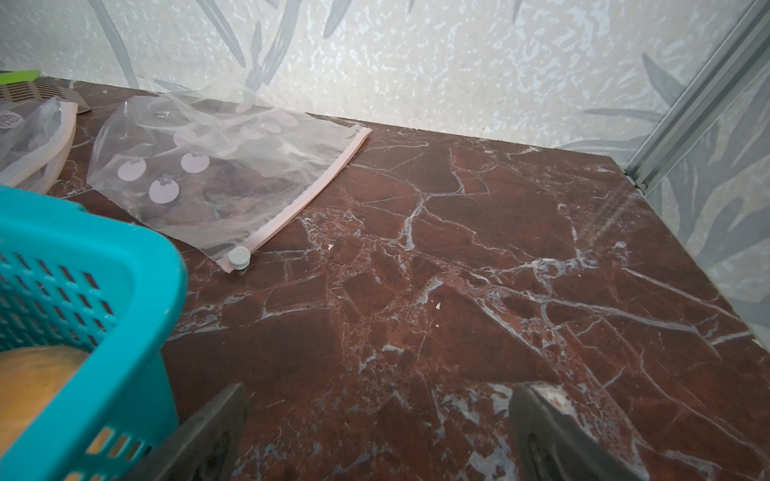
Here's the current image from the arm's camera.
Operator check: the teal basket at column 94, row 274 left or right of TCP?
left

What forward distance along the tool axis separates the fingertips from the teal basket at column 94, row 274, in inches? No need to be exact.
1

